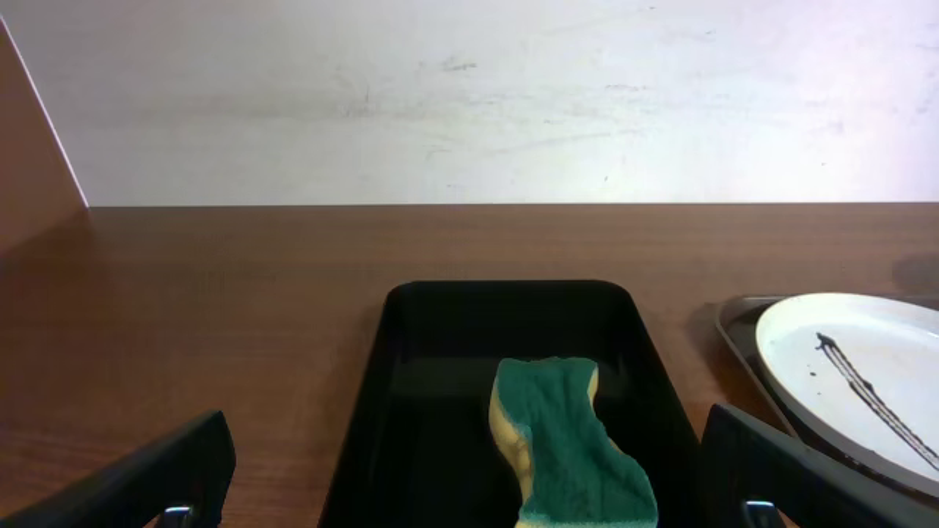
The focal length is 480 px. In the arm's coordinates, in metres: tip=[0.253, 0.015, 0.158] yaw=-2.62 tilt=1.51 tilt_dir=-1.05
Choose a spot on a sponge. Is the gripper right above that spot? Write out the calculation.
Sponge: pixel (584, 486)
Going straight down, the gripper lands: below the picture
Gap right in the picture ≈ 0.054 m
Gap up in the picture ≈ 0.082 m
Picture right, in the arm's axes = (cos(yaw), sin(yaw)) = (cos(-2.62), sin(-2.62)) = (-0.867, -0.498)
Picture up, in the arm's axes = (-sin(yaw), cos(yaw)) = (0.498, -0.867)
Move = gap right * picture right + gap up * picture up = 0.054 * (-0.867, -0.498) + 0.082 * (0.498, -0.867) = (-0.006, -0.098) m
New position = tip + move = (0.253, 0.015) + (-0.006, -0.098) = (0.247, -0.083) m
Length of the move = sqrt((-0.006)^2 + (-0.098)^2) = 0.098 m
Lined up (within 0.02 m)? 0.098 >= 0.02, so no
